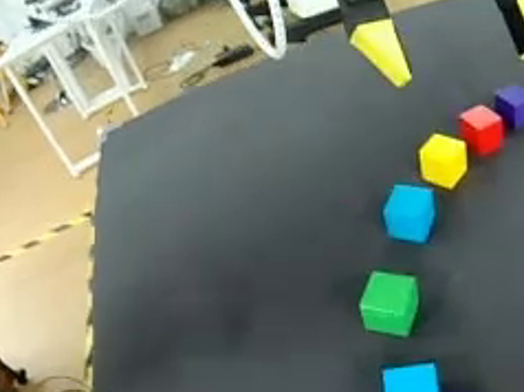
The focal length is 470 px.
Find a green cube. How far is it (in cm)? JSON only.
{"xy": [390, 300], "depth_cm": 29.0}
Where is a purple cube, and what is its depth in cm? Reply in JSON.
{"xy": [516, 106], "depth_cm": 38.5}
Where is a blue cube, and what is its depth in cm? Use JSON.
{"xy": [415, 384], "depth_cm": 24.8}
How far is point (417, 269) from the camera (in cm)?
33.5
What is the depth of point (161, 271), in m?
0.409
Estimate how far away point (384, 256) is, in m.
0.352
